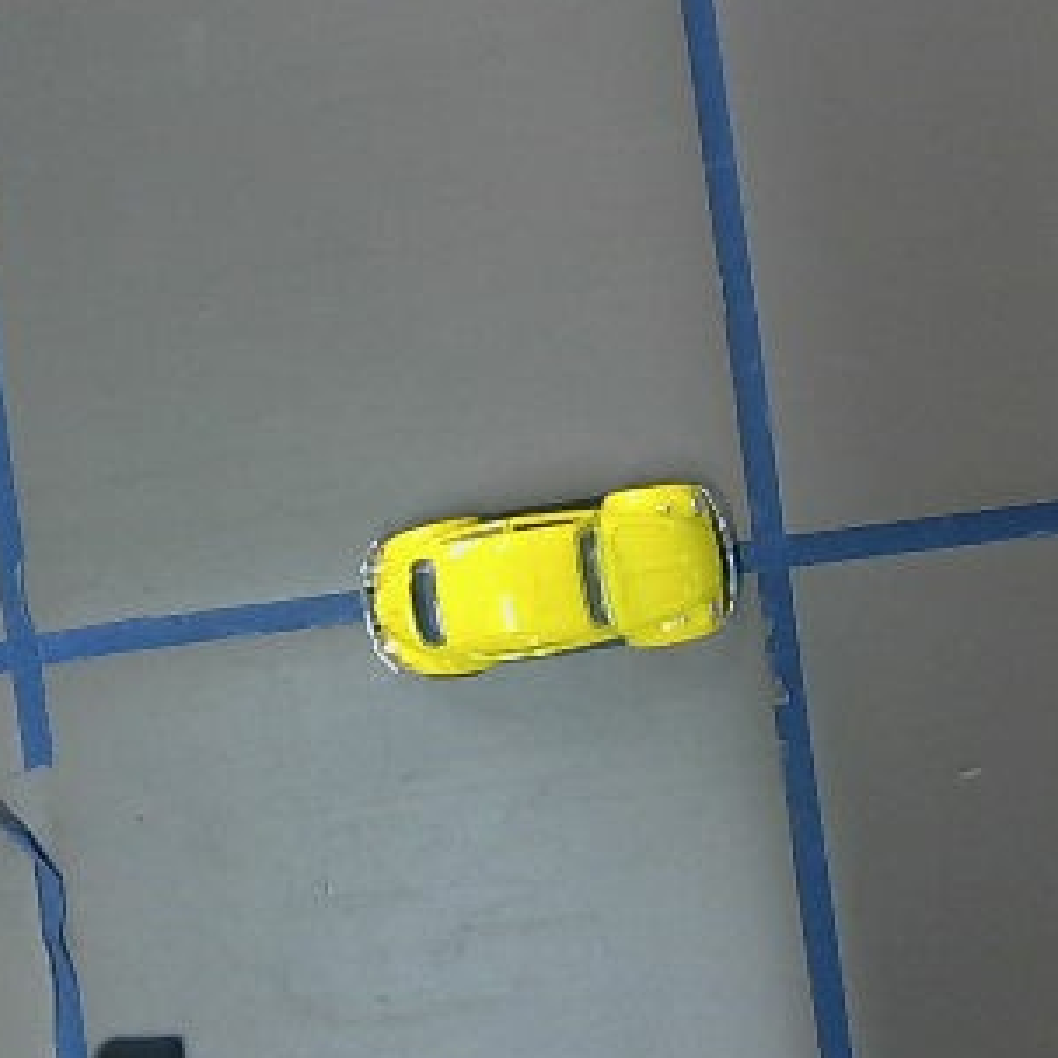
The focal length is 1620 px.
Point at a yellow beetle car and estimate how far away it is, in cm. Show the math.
Pixel: (469, 595)
Opposite edges: (364, 607), (734, 555)
Size in the image = sqrt((734 - 364)**2 + (607 - 555)**2) = 374 px
Real size ~ 11.2 cm
Depth = focal length * real size / size in the image = 1620 * 11.2 / 374 = 48.5 cm
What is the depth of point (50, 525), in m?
0.508
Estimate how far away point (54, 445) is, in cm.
50.8
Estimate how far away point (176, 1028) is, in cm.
50.5
